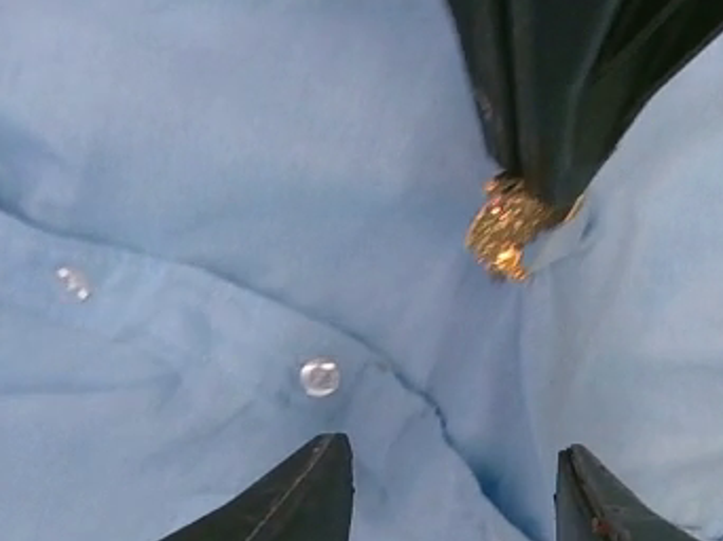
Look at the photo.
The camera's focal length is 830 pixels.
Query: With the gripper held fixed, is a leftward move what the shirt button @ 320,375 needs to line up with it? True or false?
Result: false
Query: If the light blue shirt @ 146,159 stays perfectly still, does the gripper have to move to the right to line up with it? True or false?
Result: false
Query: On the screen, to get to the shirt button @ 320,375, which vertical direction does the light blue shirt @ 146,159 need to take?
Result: down
